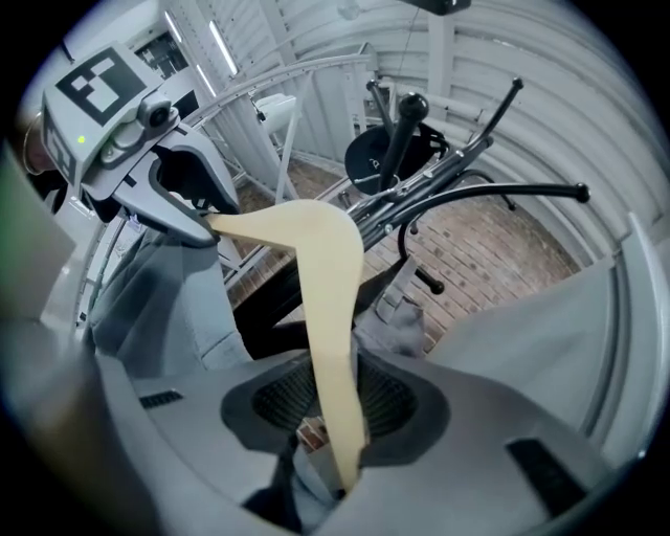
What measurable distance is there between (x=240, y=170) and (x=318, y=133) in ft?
3.04

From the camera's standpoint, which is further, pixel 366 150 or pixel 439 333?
pixel 439 333

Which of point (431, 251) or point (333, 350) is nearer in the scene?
point (333, 350)

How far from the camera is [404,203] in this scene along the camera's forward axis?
0.568 ft

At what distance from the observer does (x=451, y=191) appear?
0.500ft

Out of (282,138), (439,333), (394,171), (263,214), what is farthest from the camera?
(282,138)

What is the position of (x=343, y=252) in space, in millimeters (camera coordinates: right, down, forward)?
(6, -11, 109)

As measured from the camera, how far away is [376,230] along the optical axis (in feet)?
0.57

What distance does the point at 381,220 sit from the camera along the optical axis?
0.574 feet

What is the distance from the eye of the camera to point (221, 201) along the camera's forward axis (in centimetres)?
13.0

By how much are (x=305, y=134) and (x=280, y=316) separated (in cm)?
123.7

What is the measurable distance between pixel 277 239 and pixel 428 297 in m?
0.66

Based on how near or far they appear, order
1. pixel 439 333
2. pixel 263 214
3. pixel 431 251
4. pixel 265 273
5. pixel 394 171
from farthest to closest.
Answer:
1. pixel 265 273
2. pixel 431 251
3. pixel 439 333
4. pixel 394 171
5. pixel 263 214

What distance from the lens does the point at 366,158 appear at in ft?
0.80

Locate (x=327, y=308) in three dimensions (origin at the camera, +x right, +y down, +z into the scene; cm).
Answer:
(-0.6, 2.6, 10.1)

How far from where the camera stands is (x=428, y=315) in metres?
0.56

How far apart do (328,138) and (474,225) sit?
3.205 feet

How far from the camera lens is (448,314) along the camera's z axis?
0.55 meters

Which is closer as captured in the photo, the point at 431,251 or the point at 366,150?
the point at 366,150

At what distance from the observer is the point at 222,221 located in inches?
5.07

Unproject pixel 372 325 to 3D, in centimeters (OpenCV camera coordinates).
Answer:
(3.2, 5.1, 13.4)

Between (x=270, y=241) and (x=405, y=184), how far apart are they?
173 mm

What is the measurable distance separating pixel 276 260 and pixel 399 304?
73.2 centimetres
